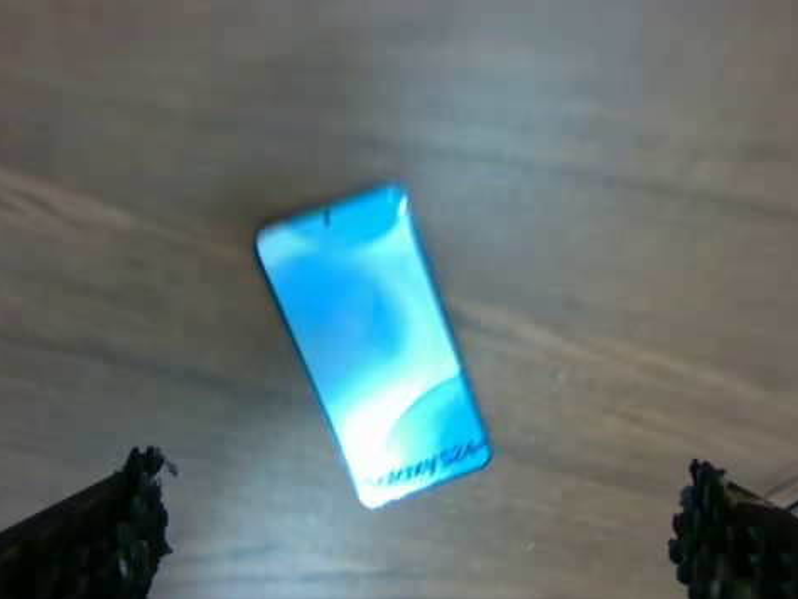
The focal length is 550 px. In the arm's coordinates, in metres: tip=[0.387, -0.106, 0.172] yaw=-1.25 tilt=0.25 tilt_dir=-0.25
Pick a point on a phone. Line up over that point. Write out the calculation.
Phone: pixel (343, 259)
Where the gripper would land: (376, 289)
Gap right in the picture ≈ -0.015 m
Gap up in the picture ≈ 0.015 m
Picture right, in the arm's axes = (cos(yaw), sin(yaw)) = (cos(-1.25), sin(-1.25)) = (0.315, -0.949)
Picture up, in the arm's axes = (-sin(yaw), cos(yaw)) = (0.949, 0.315)
Move = gap right × picture right + gap up × picture up = -0.015 × (0.315, -0.949) + 0.015 × (0.949, 0.315) = (0.010, 0.019) m
Goal = tip + move = (0.387, -0.106) + (0.010, 0.019) = (0.397, -0.087) m
Distance to move = √(0.010² + 0.019²) = 0.021 m
Lined up before the move (within 0.02 m)? 0.021 ≥ 0.02, so no
